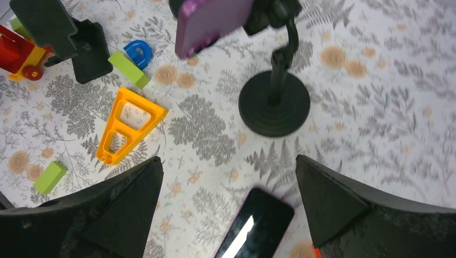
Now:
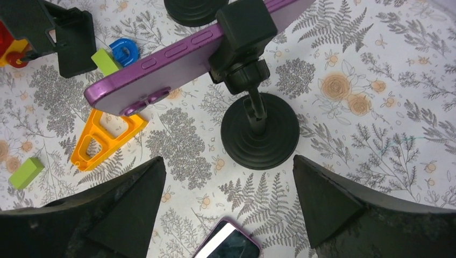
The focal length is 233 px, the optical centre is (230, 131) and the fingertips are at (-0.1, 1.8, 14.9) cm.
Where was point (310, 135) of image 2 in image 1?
[319, 101]
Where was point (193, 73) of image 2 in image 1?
[238, 19]
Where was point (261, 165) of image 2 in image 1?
[281, 132]
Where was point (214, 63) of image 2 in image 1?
[256, 6]
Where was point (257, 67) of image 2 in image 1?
[295, 0]
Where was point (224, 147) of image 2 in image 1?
[244, 122]
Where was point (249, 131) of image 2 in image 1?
[266, 103]
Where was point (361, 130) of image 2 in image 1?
[362, 89]
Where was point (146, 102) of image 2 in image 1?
[202, 45]
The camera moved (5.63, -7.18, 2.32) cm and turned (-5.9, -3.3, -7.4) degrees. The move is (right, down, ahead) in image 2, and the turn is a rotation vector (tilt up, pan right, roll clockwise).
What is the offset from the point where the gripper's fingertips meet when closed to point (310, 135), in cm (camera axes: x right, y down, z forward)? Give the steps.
In image 1: (319, 101)
Lens distortion: small
Without the rotation = (319, 101) rotated by (5.9, 3.3, 7.4) degrees = (341, 88)
Disparity in y = 88 - 135 = -47 px
Pixels from centre = 88 - 131 = -43 px
Depth = (focal length · move down - pixels from centre · move ahead) / disparity = (233 · (-7.18) - (-43) · 2.32) / (-47) = (-1672.94 - (-99.76)) / (-47) = -1573.18 / (-47) = 33.5 cm
Right of the camera = (x - centre x) · depth / focal length = (310 - 230) · 33.5 / 233 = 11.5 cm
Down from the camera = (y - centre y) · depth / focal length = (135 - 131) · 33.5 / 233 = 0.6 cm
From the fingertips = (right, down, depth) - fingertips = (11.5, 0.6, 33.5) - (-0.1, 1.8, 14.9) = (11.6, -1.2, 18.6) cm
Would the fingertips close on that exact spot? no
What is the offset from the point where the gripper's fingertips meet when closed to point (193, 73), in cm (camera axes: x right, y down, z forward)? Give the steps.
In image 1: (238, 19)
Lens distortion: small
Without the rotation = (238, 19) rotated by (5.9, 3.3, 7.4) degrees = (269, -10)
Disparity in y = -10 - 73 = -83 px
Pixels from centre = -10 - 131 = -141 px
Depth = (focal length · move down - pixels from centre · move ahead) / disparity = (233 · (-7.18) - (-141) · 2.32) / (-83) = (-1672.94 - (-327.12)) / (-83) = -1345.82 / (-83) = 16.2 cm
Right of the camera = (x - centre x) · depth / focal length = (193 - 230) · 16.2 / 233 = -2.6 cm
Down from the camera = (y - centre y) · depth / focal length = (73 - 131) · 16.2 / 233 = -4.0 cm
From the fingertips = (right, down, depth) - fingertips = (-2.6, -4.0, 16.2) - (-0.1, 1.8, 14.9) = (-2.5, -5.8, 1.3) cm
Would the fingertips close on that exact spot? no
